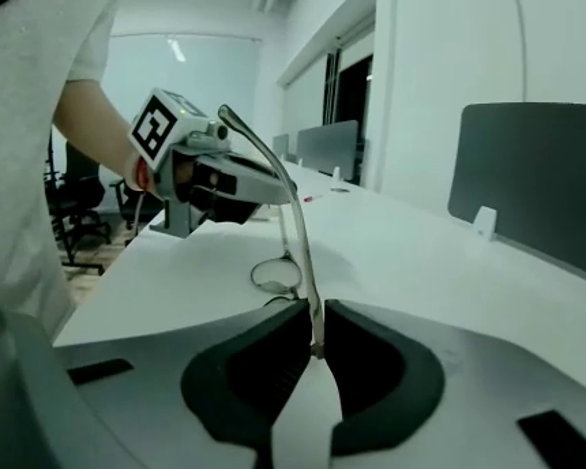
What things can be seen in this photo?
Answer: In view are a pair of glasses, a white table, two gripper devices, grey divider panels, office chairs and part of a person.
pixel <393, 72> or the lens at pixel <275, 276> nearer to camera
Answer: the lens at pixel <275, 276>
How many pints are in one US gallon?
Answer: Eight pints
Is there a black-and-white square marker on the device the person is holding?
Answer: Yes, a black-and-white square marker is attached to it.
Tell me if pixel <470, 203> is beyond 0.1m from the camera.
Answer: yes
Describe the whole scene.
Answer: A person stands beside a long white table in a bright office, holding a hand-held gripper device. In the foreground, the dark jaws of another gripper are around one arm of a pair of glasses. Grey divider panels stand along the table, and dark office chairs are in the background.
